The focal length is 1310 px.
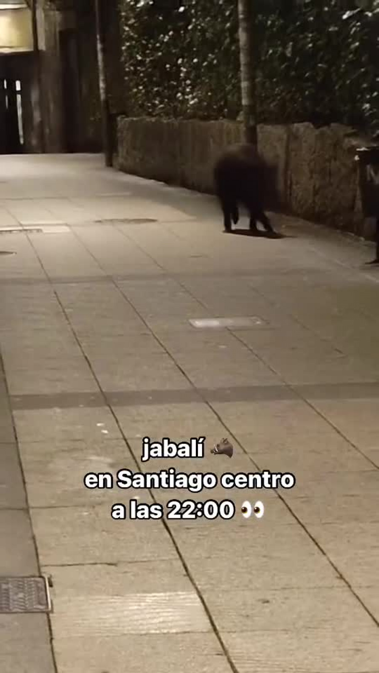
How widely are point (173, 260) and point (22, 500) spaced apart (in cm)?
651

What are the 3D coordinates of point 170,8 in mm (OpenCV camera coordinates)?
(-296, -5184, 20594)

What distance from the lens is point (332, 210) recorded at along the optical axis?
13.3 meters

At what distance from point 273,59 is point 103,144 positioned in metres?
12.7

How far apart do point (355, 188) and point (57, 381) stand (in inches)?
253

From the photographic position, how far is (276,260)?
1114 centimetres

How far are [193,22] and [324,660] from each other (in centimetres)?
1621

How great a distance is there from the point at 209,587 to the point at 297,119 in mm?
11340

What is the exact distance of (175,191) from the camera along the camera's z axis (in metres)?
18.6

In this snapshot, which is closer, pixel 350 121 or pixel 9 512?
pixel 9 512

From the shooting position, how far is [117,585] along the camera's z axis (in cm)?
407

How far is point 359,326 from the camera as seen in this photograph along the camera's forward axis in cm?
822

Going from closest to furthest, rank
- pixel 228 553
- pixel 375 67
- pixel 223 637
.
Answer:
pixel 223 637
pixel 228 553
pixel 375 67

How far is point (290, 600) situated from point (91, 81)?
27363 mm

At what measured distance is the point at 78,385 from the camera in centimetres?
673

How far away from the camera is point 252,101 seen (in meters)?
14.8

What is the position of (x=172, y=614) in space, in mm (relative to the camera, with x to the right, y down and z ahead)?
(-50, 818, 3836)

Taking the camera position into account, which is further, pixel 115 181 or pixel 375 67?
pixel 115 181

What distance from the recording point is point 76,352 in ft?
24.6

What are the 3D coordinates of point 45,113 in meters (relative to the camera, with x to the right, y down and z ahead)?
(-3.57, -5.54, 32.41)

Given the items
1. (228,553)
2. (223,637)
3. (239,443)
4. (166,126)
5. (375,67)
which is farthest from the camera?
(166,126)

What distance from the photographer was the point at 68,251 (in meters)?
11.9

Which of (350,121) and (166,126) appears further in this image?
(166,126)
